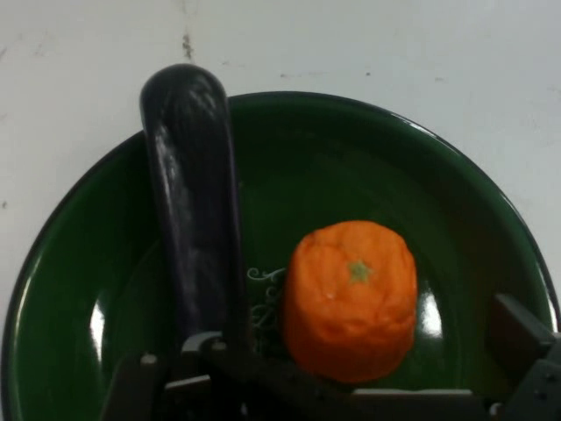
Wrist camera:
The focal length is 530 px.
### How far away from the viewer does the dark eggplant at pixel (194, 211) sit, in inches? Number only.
8.4

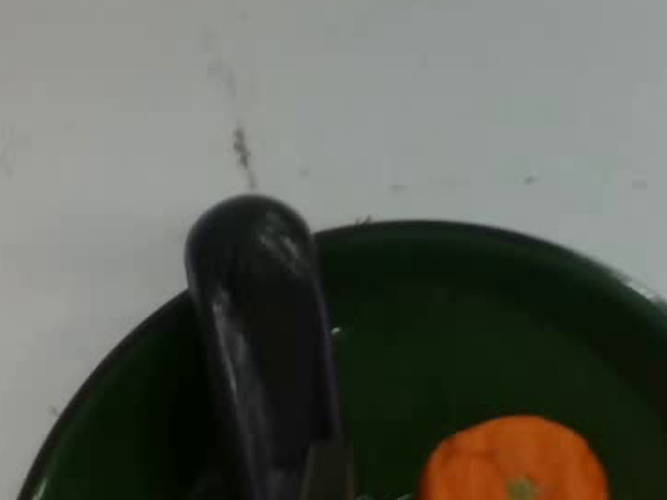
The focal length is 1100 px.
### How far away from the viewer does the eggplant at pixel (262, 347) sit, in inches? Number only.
12.2

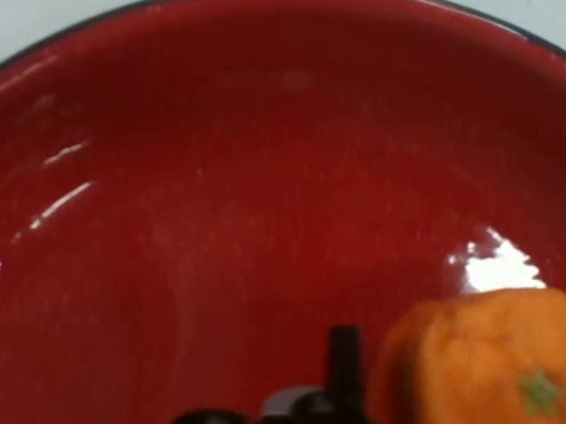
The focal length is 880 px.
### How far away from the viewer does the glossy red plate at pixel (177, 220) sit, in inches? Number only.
9.8

